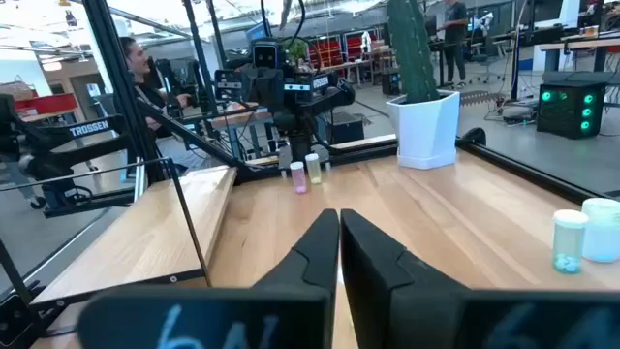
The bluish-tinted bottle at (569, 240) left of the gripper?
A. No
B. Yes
A. No
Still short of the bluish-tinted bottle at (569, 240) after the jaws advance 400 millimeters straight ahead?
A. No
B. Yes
A. No
